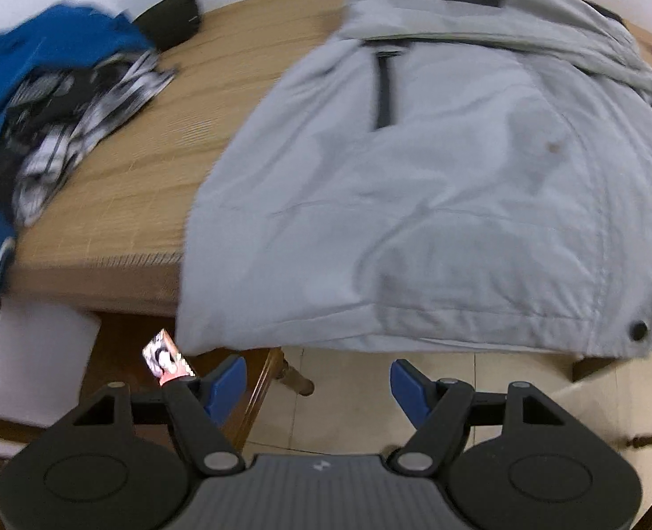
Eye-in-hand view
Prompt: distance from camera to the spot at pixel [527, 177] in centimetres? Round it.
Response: 19 centimeters

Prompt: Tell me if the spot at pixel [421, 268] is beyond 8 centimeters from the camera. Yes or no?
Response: yes

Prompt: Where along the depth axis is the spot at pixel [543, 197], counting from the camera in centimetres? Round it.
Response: 18 centimeters

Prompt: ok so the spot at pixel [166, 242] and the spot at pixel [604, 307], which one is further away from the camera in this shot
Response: the spot at pixel [166, 242]

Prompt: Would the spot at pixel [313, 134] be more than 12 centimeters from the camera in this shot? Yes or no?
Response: yes

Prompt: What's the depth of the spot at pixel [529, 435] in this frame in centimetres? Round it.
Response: 6 centimeters

